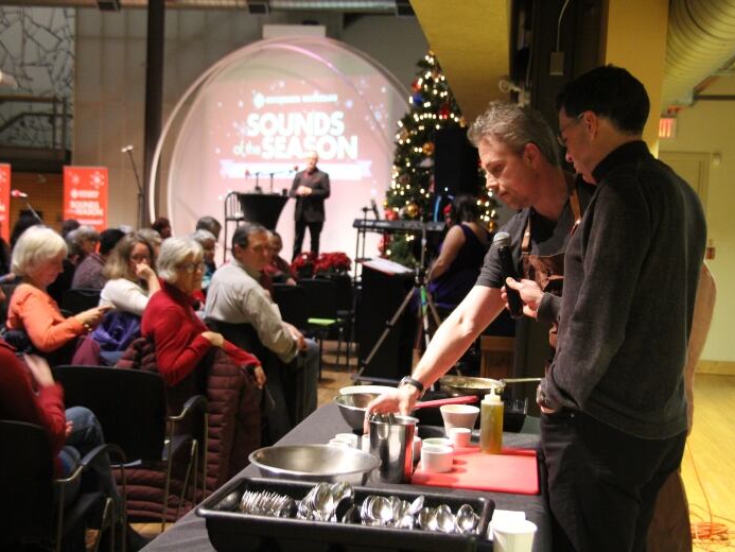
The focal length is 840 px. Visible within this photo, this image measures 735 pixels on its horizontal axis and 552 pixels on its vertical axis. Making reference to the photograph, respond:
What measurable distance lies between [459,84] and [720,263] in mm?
4813

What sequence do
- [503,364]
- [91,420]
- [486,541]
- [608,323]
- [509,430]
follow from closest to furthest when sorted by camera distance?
1. [486,541]
2. [608,323]
3. [509,430]
4. [91,420]
5. [503,364]

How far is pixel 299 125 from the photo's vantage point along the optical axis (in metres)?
12.9

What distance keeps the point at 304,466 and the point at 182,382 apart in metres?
2.09

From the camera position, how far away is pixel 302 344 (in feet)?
15.5

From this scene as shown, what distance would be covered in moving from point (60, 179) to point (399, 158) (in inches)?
299

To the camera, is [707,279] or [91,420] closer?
[707,279]

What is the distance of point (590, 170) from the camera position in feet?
5.84

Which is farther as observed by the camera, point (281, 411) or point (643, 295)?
point (281, 411)

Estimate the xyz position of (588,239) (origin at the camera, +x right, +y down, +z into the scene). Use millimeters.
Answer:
(438, -73, 1667)

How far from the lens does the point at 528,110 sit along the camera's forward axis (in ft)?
7.32

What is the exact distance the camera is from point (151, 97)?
12.5 meters

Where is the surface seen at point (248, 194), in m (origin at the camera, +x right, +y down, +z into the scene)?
(-1.38, -0.94, 9.72)

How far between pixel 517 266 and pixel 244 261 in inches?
102

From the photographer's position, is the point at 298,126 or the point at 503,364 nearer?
the point at 503,364

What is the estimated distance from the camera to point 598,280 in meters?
1.57

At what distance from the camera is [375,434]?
1695mm

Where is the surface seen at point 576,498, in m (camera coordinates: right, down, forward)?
(0.40, 0.43, 1.62)

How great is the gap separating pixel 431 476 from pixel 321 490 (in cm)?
46

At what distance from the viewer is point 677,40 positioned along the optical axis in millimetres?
4522

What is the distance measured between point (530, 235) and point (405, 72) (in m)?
11.3

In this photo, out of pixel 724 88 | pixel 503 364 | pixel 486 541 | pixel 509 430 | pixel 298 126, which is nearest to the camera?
pixel 486 541

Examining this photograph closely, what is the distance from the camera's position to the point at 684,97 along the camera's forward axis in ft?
25.6
